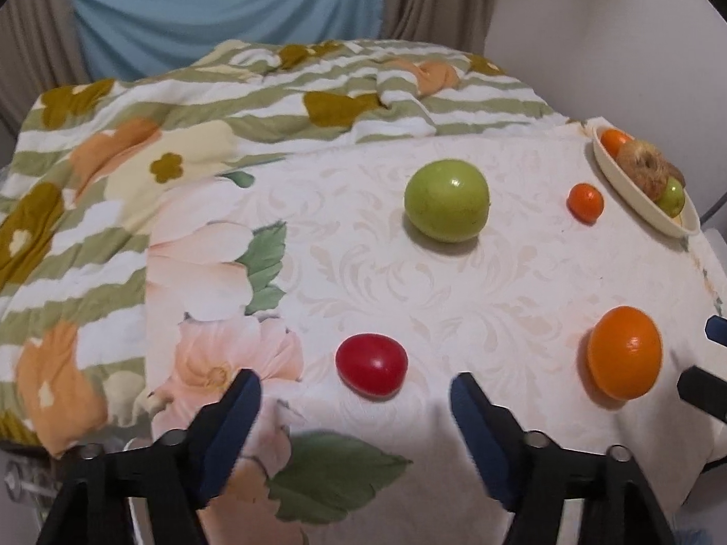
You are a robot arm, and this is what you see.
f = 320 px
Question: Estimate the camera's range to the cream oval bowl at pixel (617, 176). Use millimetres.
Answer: approximately 242 mm

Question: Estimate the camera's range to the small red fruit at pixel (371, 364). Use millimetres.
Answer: approximately 143 mm

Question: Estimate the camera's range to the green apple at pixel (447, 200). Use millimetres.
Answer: approximately 172 mm

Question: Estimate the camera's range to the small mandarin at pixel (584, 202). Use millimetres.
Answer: approximately 216 mm

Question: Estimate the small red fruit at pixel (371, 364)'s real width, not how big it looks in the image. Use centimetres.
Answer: approximately 3.5 cm

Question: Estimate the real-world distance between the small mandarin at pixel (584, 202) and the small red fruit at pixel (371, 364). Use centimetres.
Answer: approximately 23.5 cm

